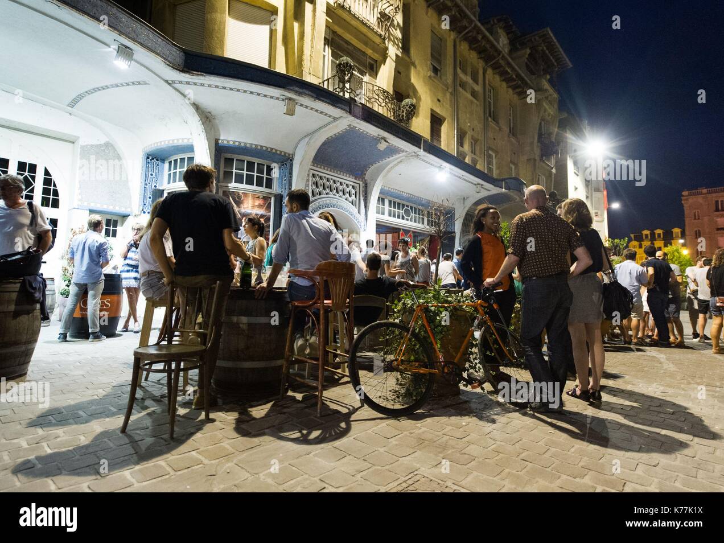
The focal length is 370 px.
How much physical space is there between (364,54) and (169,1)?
20.2 feet

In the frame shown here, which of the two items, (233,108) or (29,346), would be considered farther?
(233,108)

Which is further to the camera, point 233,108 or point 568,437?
point 233,108

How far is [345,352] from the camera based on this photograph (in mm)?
4550

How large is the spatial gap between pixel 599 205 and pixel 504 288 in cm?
3978

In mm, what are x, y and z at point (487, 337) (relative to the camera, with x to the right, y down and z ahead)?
(1354, 717, 3973)

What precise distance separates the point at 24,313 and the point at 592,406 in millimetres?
6202

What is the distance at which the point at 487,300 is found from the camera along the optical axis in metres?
3.97

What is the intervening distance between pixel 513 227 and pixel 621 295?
1969 millimetres

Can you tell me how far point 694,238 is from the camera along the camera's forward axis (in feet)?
219

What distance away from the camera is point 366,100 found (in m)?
12.6

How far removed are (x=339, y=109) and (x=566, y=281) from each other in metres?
7.22

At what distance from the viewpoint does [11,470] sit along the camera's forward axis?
2213 mm

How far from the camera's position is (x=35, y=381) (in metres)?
4.12

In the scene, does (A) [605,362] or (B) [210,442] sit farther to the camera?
(A) [605,362]

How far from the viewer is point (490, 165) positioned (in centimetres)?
2039

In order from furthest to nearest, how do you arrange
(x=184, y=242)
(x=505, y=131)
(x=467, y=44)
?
(x=505, y=131) > (x=467, y=44) > (x=184, y=242)

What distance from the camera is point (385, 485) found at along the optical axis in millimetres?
2141

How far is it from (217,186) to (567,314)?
840 centimetres

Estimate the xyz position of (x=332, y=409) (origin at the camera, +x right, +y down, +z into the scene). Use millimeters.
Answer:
(-283, 1324, 3520)

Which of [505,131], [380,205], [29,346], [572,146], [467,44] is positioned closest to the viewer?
[29,346]

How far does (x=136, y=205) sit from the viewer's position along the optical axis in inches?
385

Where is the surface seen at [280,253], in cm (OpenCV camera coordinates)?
(-89, -20, 401)
